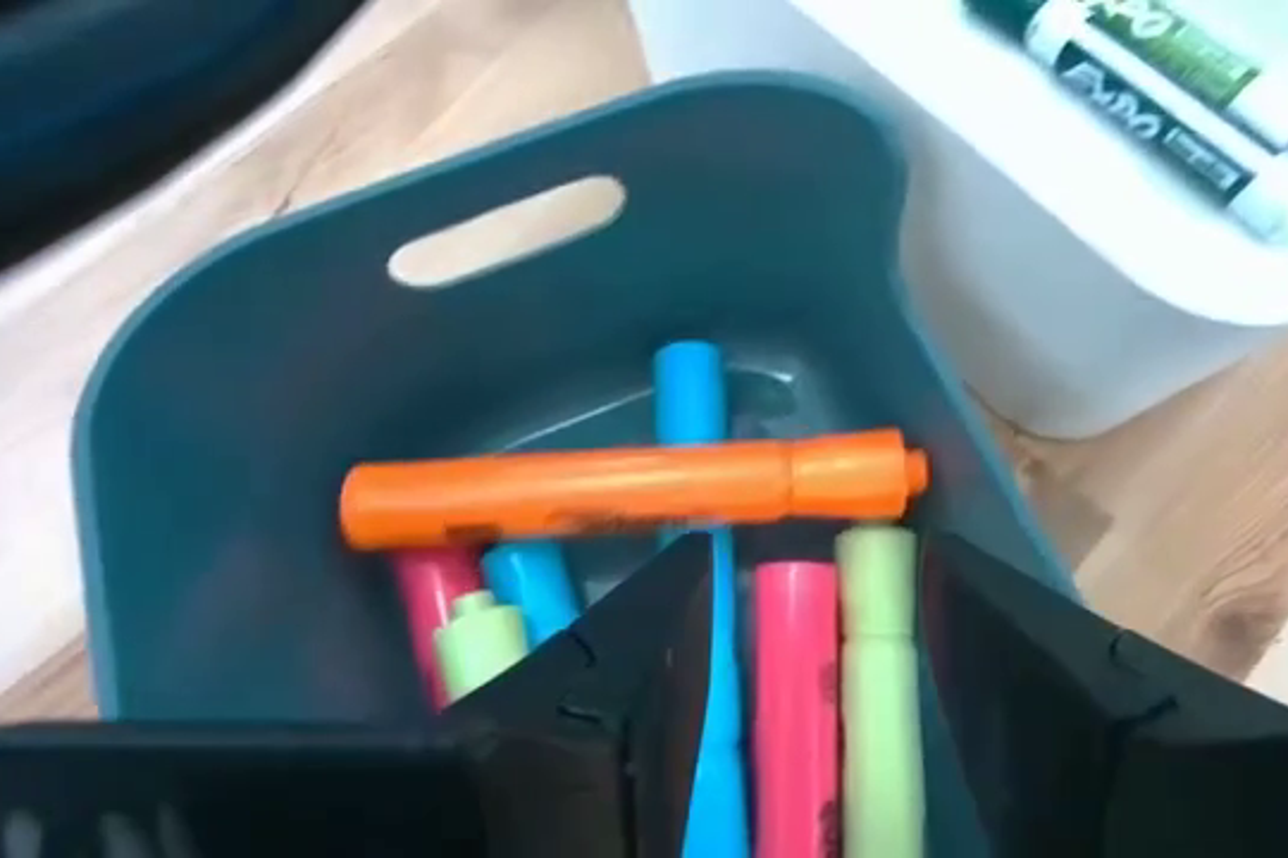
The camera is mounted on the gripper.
Measured along its longest side, the orange highlighter is about twelve centimetres.
In camera coordinates, the teal plastic bin has a depth of thirteen centimetres.
